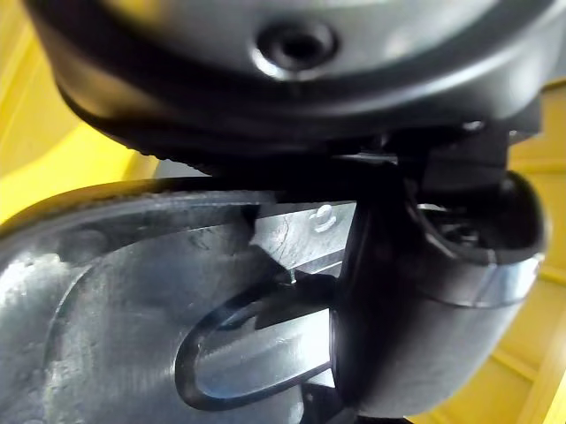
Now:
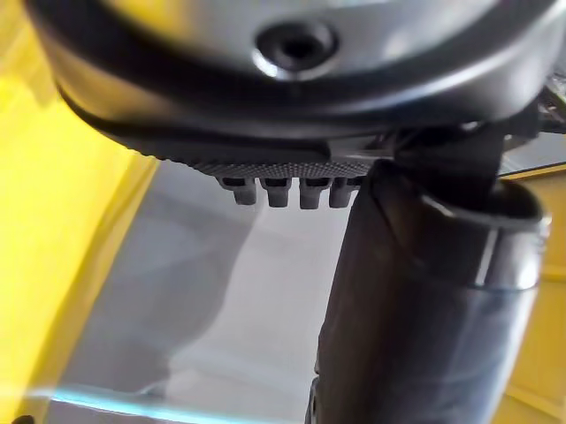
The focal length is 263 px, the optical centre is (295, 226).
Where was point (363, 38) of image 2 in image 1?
moved
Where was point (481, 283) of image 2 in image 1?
moved
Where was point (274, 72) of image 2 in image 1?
moved
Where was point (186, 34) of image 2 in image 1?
moved
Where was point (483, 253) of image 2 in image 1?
moved
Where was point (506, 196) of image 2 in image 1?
on the gripper
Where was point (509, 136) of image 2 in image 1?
on the gripper
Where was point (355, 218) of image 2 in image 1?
on the gripper
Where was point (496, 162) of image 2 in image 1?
on the gripper
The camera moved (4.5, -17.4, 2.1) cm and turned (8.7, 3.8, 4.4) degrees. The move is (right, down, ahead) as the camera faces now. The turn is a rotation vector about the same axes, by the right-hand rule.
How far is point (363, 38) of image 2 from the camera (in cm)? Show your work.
Same point in image 1: it moved, so can't triangulate
Depth ≈ 3.9 cm
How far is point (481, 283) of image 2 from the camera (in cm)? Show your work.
Same point in image 1: it moved, so can't triangulate
Depth ≈ 4.4 cm
